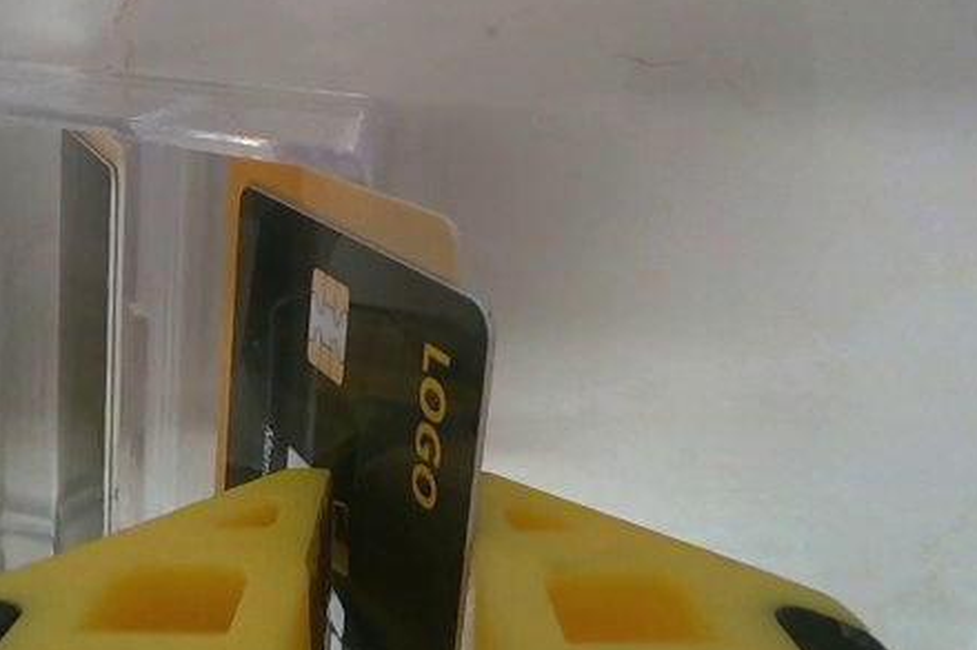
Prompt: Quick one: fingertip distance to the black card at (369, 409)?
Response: The black card at (369, 409) is located 1.3cm from the end effector's fingertips.

